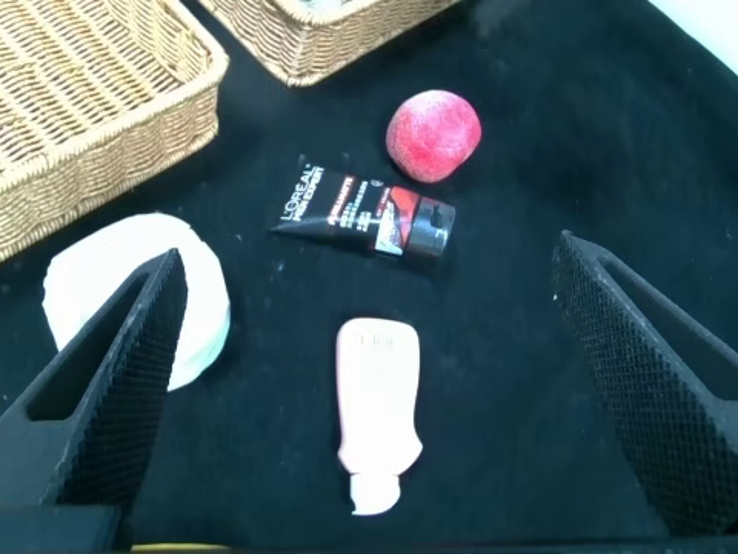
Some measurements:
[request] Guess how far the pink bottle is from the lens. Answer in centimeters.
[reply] 29.9
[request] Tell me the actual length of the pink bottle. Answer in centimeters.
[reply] 11.4
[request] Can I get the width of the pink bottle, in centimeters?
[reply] 4.7
